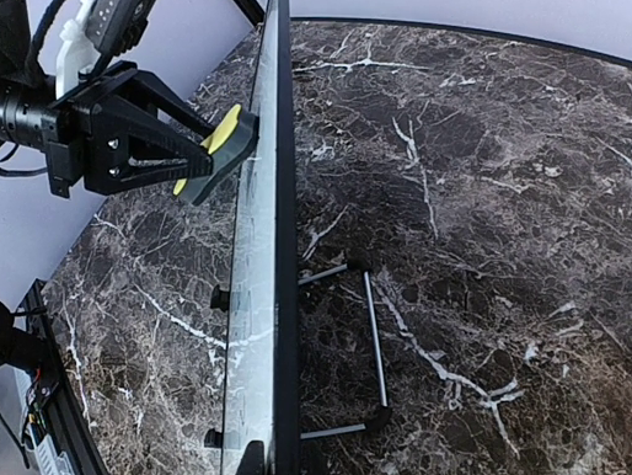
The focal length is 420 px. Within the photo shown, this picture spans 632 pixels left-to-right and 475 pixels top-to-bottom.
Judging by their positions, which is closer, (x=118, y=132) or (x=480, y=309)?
(x=118, y=132)

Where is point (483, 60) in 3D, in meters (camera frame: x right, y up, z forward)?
(0.201, 0.207, 0.444)

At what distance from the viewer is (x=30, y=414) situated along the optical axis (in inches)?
20.11

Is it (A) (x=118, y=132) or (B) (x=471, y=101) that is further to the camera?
(B) (x=471, y=101)

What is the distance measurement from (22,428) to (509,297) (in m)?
0.698

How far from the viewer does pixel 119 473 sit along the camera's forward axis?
0.389 meters

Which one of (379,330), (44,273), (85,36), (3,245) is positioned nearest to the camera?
(85,36)

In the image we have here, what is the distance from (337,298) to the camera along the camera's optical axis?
0.384 meters

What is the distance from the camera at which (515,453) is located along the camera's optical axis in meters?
0.248

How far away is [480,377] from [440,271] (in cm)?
9.8

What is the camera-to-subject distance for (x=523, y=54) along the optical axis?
0.421 m

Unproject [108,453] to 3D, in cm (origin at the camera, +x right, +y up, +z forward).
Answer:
(-24.0, -25.6, 41.0)

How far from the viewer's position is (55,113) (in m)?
0.206

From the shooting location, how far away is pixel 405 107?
46.5 centimetres

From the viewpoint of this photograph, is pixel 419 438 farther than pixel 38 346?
No

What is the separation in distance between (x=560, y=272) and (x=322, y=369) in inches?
8.45

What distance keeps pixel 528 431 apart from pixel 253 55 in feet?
2.306

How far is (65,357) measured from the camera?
543mm

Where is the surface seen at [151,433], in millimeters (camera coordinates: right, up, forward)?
(-175, -214, 399)

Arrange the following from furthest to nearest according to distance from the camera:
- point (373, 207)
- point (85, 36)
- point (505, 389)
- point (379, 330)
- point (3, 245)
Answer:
1. point (3, 245)
2. point (373, 207)
3. point (379, 330)
4. point (505, 389)
5. point (85, 36)

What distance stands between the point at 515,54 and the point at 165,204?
52.1 centimetres

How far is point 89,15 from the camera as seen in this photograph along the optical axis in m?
0.194

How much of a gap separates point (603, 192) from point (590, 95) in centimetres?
12.1
